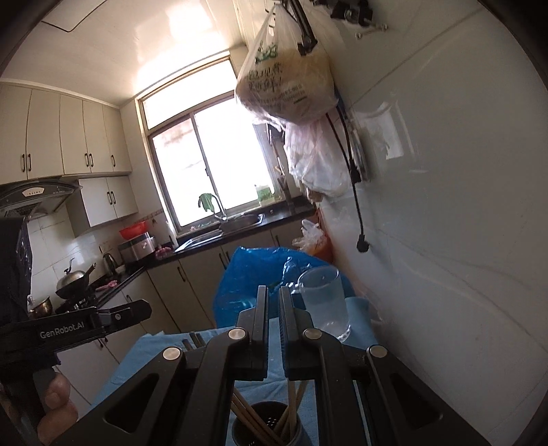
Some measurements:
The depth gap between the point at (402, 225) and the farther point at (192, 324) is 132cm.
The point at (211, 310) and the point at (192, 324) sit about 27cm from each other.
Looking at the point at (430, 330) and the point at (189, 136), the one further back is the point at (189, 136).
